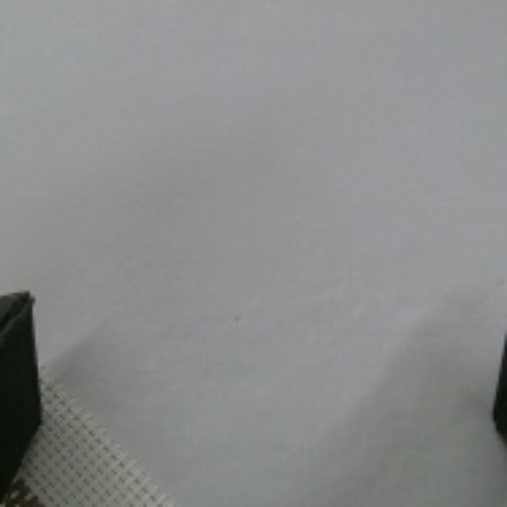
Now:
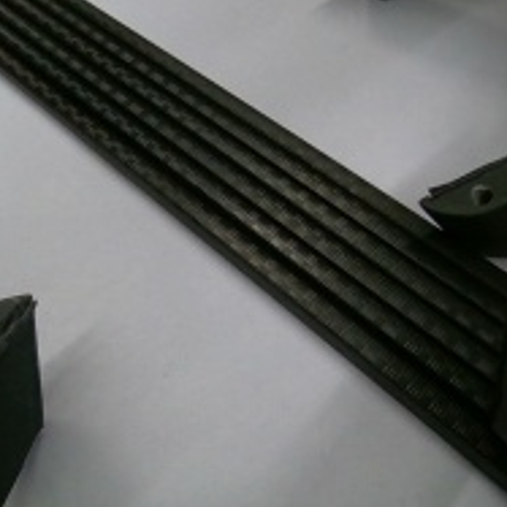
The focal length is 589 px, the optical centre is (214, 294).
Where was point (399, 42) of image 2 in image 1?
out of view
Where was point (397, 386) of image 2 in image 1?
moved
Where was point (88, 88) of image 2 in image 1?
out of view
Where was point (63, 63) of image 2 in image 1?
out of view
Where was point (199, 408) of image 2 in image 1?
out of view
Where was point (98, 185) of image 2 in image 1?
out of view
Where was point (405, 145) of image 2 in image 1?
out of view
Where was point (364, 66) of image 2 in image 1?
out of view
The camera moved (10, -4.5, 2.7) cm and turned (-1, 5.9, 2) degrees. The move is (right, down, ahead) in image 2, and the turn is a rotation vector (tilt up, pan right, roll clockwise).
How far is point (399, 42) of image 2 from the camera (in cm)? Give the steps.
Match in image 1: out of view, so can't triangulate
Estimated depth ≈ 15.1 cm
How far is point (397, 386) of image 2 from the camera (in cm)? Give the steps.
Match in image 1: it moved, so can't triangulate
Estimated depth ≈ 10.3 cm
